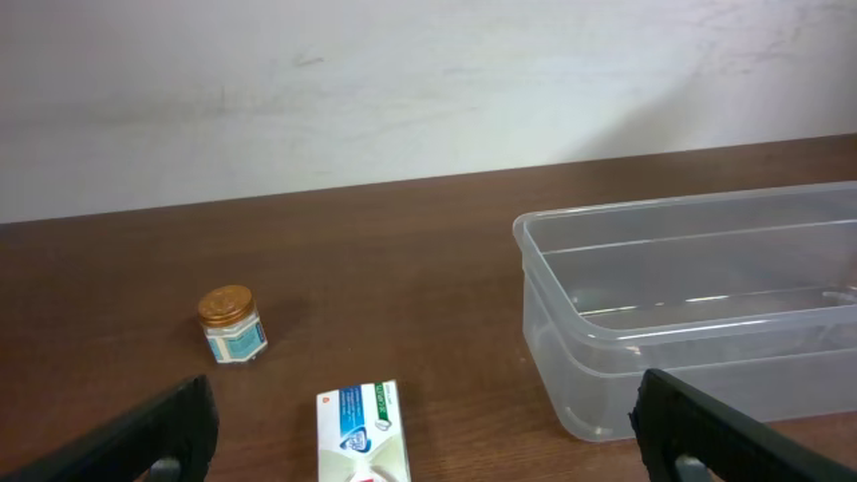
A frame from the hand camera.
Q1. In this shot, which object is farther from the gripper's fingertips, the jar or the container at (698, 287)?
A1. The container

Q2. Which lateral direction should the end effector move to get clear of the box at (362, 434)?
A2. Right

Q3. To reach the jar, which vertical direction in the picture must the box at (362, 434) travel?
A3. Up

Q4. Is the gripper's fingertip position past the box at (362, 434) after moving 20 centimetres forward? Return a boolean.
A4. True

